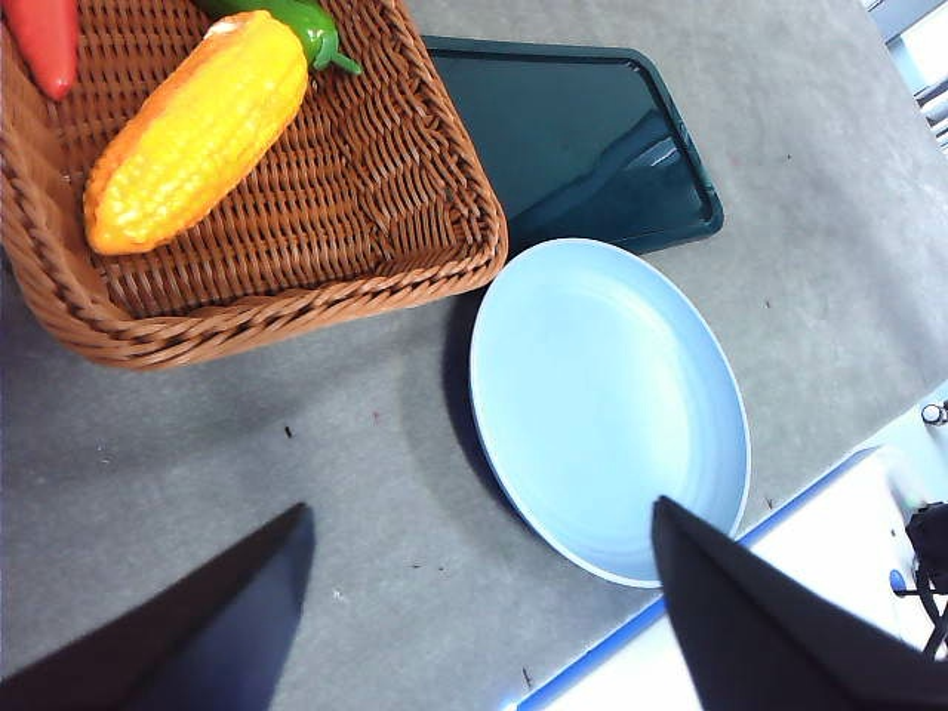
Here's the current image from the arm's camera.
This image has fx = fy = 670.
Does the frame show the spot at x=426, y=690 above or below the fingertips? below
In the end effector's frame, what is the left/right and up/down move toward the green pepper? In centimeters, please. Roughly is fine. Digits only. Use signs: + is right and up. -9, 11
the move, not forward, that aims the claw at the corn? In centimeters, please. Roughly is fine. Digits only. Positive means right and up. -11, 6
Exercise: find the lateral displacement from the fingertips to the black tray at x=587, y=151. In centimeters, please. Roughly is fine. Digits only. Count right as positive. 7
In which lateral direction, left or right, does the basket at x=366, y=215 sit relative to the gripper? left
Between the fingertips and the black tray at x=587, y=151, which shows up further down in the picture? the fingertips
